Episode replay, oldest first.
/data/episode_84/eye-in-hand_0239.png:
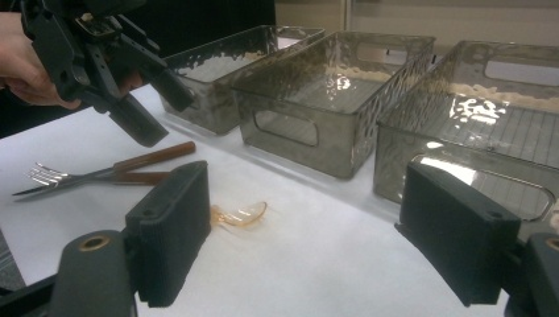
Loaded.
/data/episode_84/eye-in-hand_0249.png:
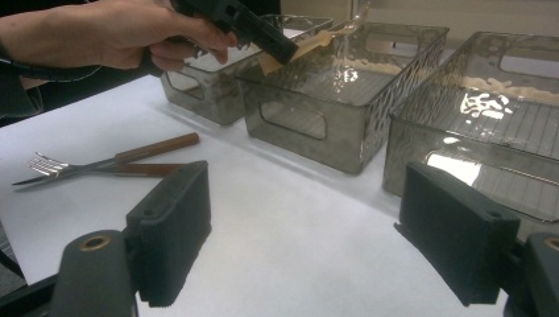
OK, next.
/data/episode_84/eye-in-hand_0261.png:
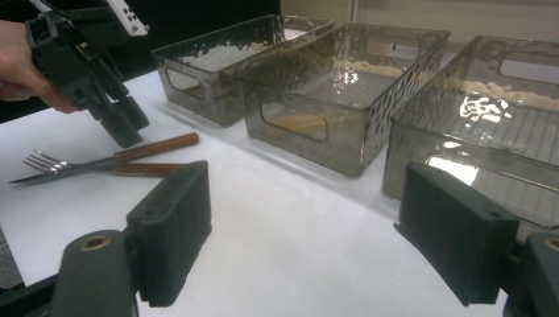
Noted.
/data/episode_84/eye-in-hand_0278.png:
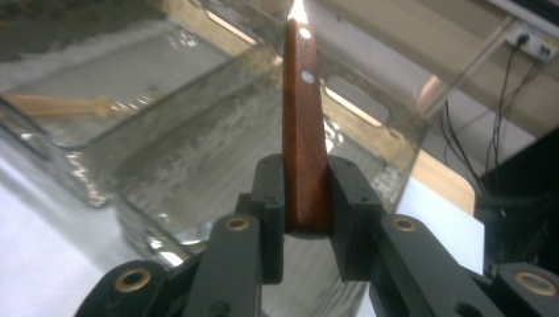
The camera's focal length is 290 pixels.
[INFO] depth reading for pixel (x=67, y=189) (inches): 9
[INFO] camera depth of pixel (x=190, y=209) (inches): 9
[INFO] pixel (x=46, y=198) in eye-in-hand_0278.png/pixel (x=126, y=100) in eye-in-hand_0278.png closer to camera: pixel (x=46, y=198) in eye-in-hand_0278.png
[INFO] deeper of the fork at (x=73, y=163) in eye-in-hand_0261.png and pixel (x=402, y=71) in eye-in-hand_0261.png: pixel (x=402, y=71) in eye-in-hand_0261.png
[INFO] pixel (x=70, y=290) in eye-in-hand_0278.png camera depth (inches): 7
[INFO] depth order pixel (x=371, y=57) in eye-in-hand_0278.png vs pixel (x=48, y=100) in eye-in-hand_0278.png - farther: pixel (x=371, y=57) in eye-in-hand_0278.png
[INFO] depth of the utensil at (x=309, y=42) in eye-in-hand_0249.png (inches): 12
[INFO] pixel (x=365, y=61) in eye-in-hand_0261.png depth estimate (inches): 19
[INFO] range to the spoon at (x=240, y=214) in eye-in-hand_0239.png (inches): 11
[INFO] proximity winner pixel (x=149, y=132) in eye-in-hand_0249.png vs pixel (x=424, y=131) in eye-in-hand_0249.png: pixel (x=424, y=131) in eye-in-hand_0249.png
